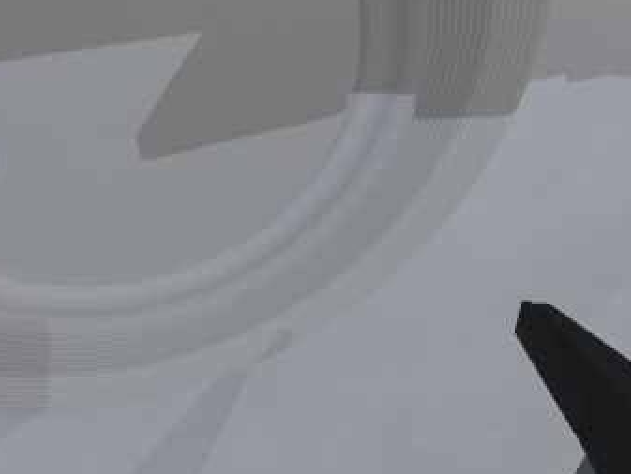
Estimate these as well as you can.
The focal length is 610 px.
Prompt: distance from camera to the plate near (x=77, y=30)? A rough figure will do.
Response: 12 centimeters.

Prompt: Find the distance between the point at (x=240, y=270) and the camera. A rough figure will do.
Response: 19 centimeters.

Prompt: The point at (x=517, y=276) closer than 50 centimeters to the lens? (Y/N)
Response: Y.

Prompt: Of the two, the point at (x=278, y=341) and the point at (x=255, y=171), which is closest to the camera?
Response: The point at (x=255, y=171).

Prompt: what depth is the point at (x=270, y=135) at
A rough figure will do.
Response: 16 centimeters.

